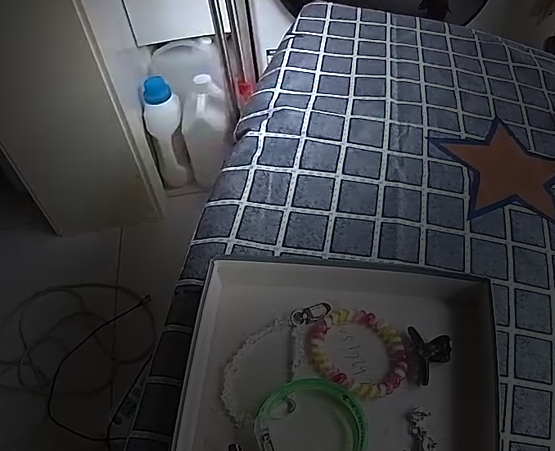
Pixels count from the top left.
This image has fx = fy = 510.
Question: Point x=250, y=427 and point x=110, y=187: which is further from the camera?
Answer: point x=110, y=187

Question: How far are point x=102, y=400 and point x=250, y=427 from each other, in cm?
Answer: 69.8 cm

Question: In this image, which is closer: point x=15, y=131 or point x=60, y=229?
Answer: point x=15, y=131

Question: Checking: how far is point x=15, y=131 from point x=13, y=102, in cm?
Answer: 7.6 cm

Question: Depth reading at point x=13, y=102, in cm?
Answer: 84.0 cm

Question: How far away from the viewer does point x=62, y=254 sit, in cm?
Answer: 113.8 cm

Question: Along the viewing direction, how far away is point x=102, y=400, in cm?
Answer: 90.9 cm

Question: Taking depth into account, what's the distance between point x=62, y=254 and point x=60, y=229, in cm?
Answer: 6.4 cm

